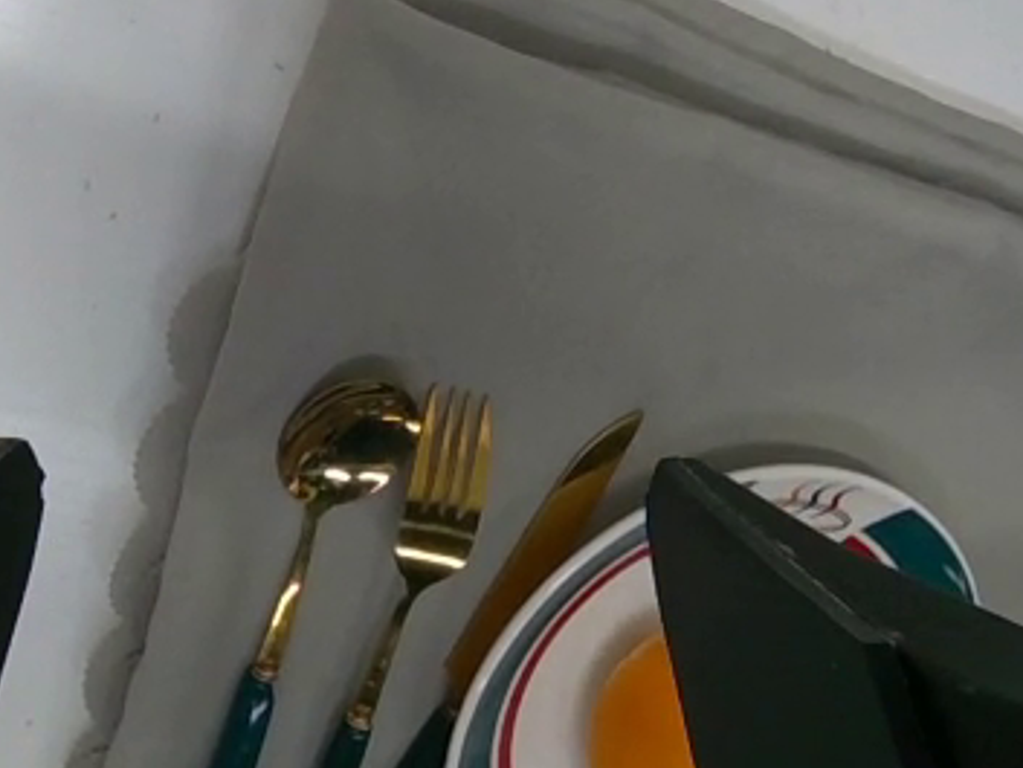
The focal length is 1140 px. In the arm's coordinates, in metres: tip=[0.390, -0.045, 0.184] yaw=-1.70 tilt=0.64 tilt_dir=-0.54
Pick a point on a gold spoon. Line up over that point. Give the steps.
Gold spoon: at (346, 439)
Where the gripper would land: (184, 230)
Offset right in the picture ~ 0.038 m
Offset up in the picture ~ -0.055 m
Picture right, in the arm's axes = (cos(yaw), sin(yaw)) = (cos(-1.70), sin(-1.70)) = (-0.129, -0.992)
Picture up, in the arm's axes = (-sin(yaw), cos(yaw)) = (0.992, -0.129)
Move = offset right * picture right + offset up * picture up = 0.038 * (-0.129, -0.992) + (-0.055) * (0.992, -0.129) = (-0.059, -0.031) m
Target = tip + move = (0.390, -0.045) + (-0.059, -0.031) = (0.331, -0.076) m
Distance to move = sqrt((-0.059)**2 + (-0.031)**2) = 0.067 m
Lined up before the move (within 0.02 m)? 0.067 >= 0.02, so no
